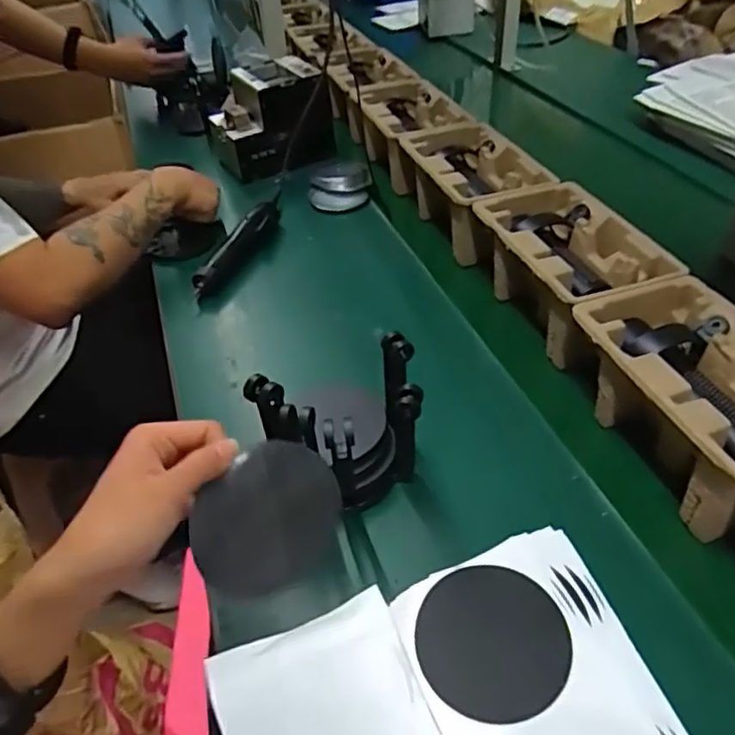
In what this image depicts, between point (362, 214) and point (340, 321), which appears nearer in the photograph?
point (340, 321)

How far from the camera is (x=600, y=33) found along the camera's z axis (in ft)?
5.100

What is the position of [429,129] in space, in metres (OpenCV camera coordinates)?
(0.094, -0.362, 0.916)

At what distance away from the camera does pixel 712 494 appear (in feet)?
1.583

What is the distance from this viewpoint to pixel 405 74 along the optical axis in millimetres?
1122

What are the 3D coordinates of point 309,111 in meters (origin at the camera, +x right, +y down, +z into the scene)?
(-0.094, -0.420, 0.990)

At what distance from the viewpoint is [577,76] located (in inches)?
50.06

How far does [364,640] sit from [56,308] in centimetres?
56.6

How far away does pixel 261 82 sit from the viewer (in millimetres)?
1020

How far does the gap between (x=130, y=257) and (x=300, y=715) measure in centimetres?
60.0

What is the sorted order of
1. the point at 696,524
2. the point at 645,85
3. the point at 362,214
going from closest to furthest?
the point at 696,524 < the point at 362,214 < the point at 645,85

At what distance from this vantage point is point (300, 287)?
32.12 inches

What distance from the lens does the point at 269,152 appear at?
3.316 ft

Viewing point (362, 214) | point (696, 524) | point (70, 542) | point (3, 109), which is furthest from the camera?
point (3, 109)

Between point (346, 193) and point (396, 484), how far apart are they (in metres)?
0.551

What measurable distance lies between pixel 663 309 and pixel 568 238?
0.165 meters

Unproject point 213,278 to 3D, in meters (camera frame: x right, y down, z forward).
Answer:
(-0.200, -0.117, 0.798)

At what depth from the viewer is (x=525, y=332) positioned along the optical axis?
2.413 ft

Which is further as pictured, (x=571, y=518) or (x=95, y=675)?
(x=95, y=675)

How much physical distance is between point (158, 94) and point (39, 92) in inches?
9.40

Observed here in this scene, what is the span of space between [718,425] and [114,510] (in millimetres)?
431

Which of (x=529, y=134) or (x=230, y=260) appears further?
(x=529, y=134)

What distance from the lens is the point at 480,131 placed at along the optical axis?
88.9cm
